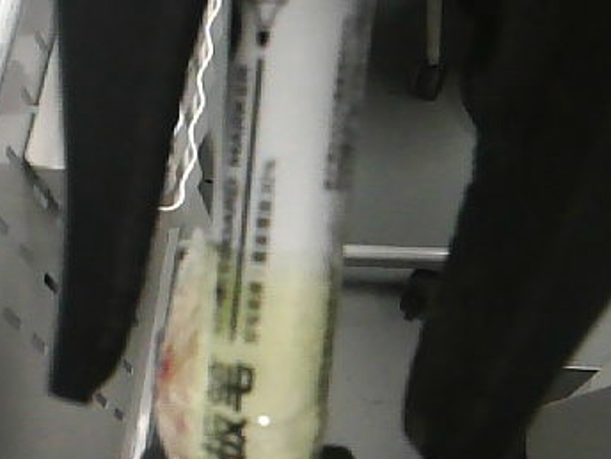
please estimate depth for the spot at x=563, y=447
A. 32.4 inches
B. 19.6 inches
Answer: A. 32.4 inches
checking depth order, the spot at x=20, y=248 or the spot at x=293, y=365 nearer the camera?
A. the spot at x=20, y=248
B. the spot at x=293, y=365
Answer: B. the spot at x=293, y=365
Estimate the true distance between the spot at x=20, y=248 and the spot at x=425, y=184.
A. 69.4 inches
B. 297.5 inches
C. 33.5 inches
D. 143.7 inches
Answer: C. 33.5 inches
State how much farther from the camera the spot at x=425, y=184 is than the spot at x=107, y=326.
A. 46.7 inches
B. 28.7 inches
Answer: A. 46.7 inches
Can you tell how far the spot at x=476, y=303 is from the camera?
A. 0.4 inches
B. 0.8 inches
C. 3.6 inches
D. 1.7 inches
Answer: C. 3.6 inches
